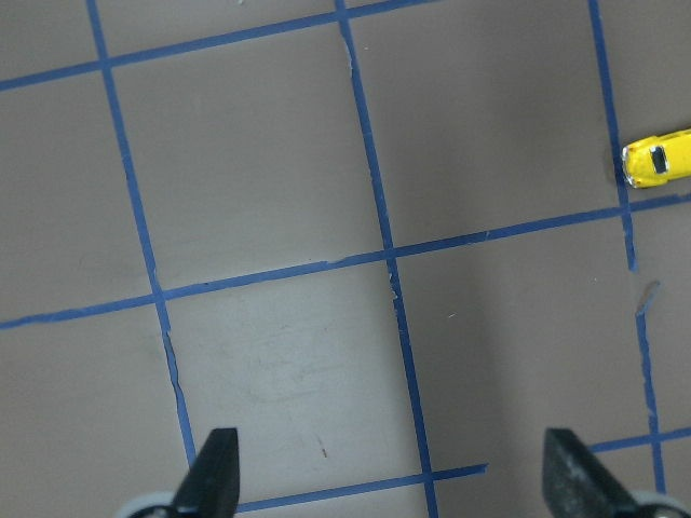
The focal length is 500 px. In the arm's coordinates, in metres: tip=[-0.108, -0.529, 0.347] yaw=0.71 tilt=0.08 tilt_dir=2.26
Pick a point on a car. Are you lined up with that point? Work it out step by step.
Car: pixel (653, 161)
Spot straight below the gripper: (363, 306)
Gap right in the picture ≈ 0.276 m
Gap up in the picture ≈ 0.135 m
Picture right, in the arm's axes = (cos(yaw), sin(yaw)) = (cos(0.71), sin(0.71)) = (0.758, 0.652)
Picture up, in the arm's axes = (-sin(yaw), cos(yaw)) = (-0.652, 0.758)
Move = gap right · picture right + gap up · picture up = 0.276 · (0.758, 0.652) + 0.135 · (-0.652, 0.758) = (0.121, 0.282) m
Goal = tip + move = (-0.108, -0.529) + (0.121, 0.282) = (0.013, -0.247) m
Distance to move = √(0.121² + 0.282²) = 0.307 m
Lined up (within 0.02 m)? 0.307 ≥ 0.02, so no
